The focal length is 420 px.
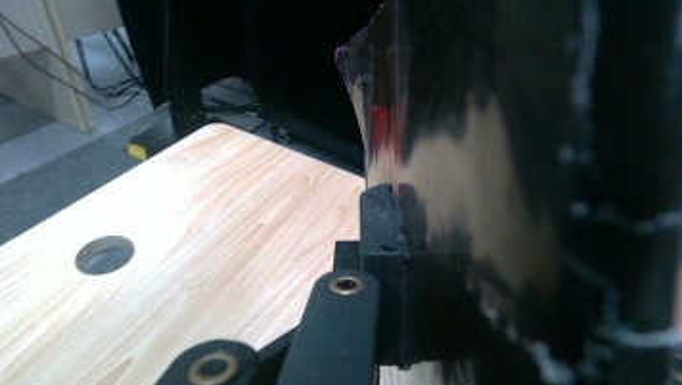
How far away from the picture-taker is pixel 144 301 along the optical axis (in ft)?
1.208

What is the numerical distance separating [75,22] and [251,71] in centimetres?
58.0

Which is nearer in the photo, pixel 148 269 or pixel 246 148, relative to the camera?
pixel 148 269

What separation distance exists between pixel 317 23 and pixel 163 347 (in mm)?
1200

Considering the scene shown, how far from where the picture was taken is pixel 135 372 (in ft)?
1.052

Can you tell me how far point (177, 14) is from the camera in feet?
4.289

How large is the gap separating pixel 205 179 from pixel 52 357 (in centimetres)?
23.6

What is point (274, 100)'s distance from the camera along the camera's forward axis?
5.298ft

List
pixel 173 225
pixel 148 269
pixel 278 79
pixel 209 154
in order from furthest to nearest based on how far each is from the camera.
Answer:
pixel 278 79, pixel 209 154, pixel 173 225, pixel 148 269

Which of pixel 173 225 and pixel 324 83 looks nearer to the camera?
pixel 173 225

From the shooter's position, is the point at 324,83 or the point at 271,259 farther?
the point at 324,83

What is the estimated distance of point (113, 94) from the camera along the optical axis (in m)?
1.788

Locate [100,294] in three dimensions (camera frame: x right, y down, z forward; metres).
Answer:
(-0.209, 0.089, 0.370)

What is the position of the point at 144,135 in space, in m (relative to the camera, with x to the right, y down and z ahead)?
(-0.740, -0.217, 1.603)

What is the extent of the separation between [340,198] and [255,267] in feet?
0.457

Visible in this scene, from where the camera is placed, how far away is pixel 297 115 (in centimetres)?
159.1

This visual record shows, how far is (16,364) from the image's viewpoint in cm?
31.9

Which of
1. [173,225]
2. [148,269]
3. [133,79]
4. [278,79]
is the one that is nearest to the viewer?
[148,269]

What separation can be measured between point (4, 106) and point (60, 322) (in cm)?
175.3

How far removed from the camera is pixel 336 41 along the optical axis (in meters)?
1.325

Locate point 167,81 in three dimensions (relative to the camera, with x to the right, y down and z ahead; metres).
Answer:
(-0.586, -0.377, 1.436)

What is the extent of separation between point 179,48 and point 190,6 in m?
0.136

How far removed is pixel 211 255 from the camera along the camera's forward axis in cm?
41.4
